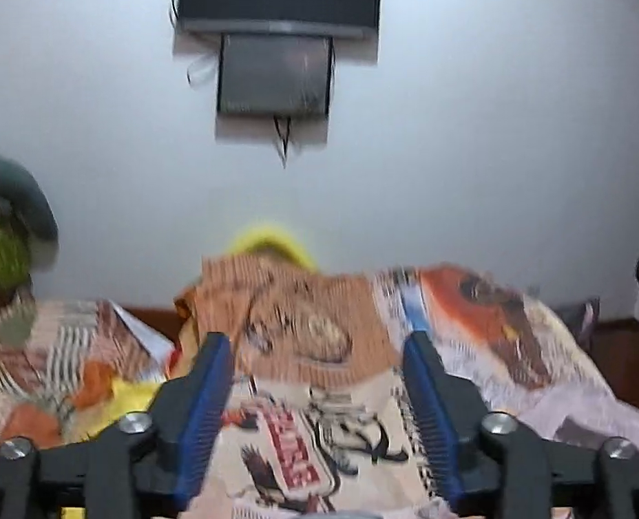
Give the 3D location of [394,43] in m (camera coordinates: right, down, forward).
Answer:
(0.290, -0.821, 1.452)

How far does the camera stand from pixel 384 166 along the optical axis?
160.1 centimetres

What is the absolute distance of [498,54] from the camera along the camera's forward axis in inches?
58.72

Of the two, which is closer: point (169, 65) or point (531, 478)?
point (531, 478)

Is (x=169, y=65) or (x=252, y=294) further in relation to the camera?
(x=169, y=65)

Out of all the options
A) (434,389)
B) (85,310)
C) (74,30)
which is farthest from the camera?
(74,30)

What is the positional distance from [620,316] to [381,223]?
162.2 cm

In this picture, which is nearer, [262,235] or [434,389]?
[434,389]

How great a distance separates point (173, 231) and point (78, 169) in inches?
18.74

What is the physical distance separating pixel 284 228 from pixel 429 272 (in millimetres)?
737

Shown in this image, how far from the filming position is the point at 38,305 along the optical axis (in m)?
1.01

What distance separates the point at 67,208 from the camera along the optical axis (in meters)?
1.52

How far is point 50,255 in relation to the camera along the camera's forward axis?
1571 millimetres

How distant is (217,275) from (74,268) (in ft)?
3.67

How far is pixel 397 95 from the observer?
151.7 cm

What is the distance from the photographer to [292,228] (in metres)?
1.65

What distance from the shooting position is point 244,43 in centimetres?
133.7

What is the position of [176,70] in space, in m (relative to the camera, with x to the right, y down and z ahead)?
(-0.537, -0.702, 1.410)

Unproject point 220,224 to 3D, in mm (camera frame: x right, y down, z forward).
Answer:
(-384, -136, 1612)

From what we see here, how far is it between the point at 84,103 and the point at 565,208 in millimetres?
2145

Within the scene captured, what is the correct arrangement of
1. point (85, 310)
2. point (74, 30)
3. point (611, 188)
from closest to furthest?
1. point (85, 310)
2. point (74, 30)
3. point (611, 188)

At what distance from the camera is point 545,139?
5.325 ft

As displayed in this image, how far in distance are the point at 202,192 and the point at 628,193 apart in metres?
2.06
